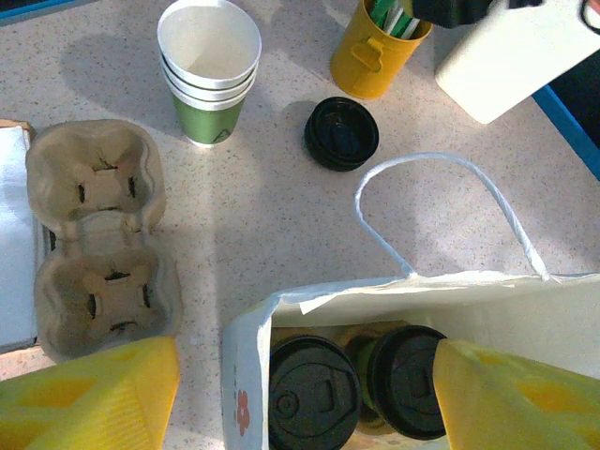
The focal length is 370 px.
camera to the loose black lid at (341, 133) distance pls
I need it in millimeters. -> 460 mm.
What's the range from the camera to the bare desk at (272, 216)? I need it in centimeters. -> 43.1 cm.
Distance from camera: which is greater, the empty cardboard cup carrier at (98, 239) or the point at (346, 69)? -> The point at (346, 69).
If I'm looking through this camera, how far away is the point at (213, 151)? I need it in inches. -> 17.1 in.
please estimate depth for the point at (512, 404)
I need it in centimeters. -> 6.1 cm.
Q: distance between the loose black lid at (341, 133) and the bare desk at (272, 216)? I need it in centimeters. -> 13.8 cm.
